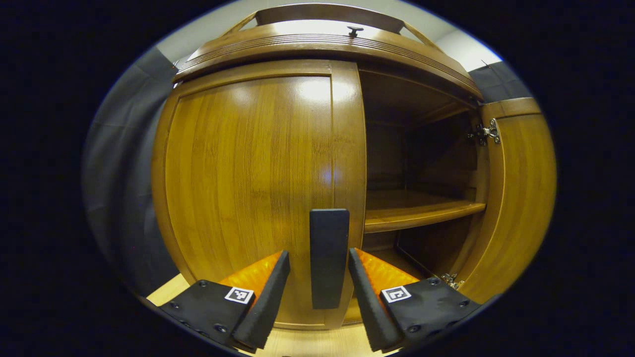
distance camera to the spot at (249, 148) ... 143 mm
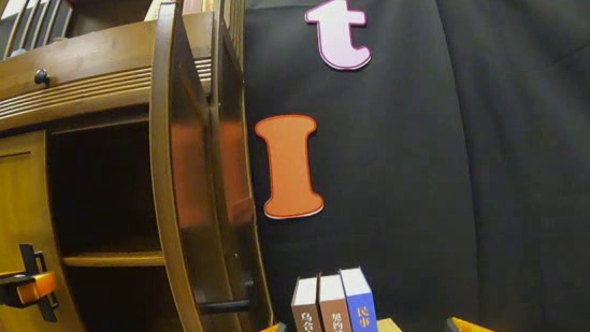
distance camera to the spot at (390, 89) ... 1062 mm
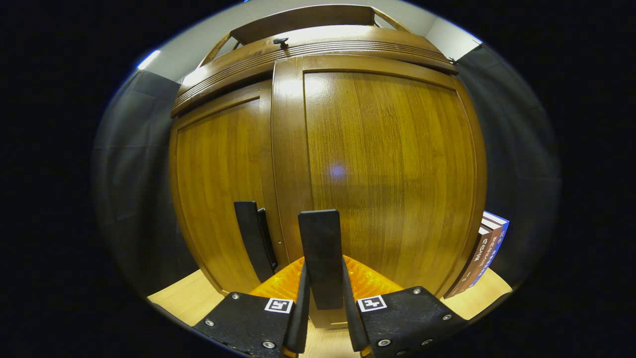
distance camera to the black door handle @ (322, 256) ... 126 mm
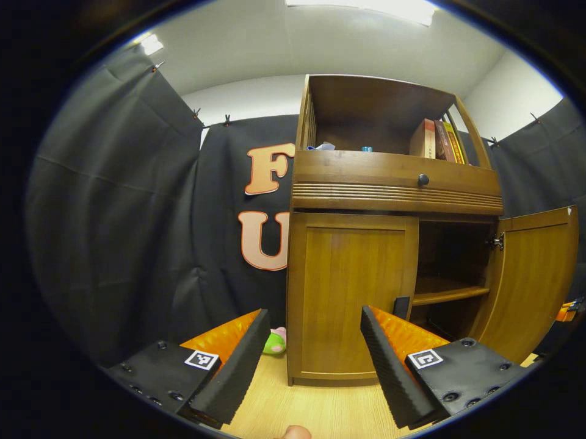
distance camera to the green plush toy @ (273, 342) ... 598 mm
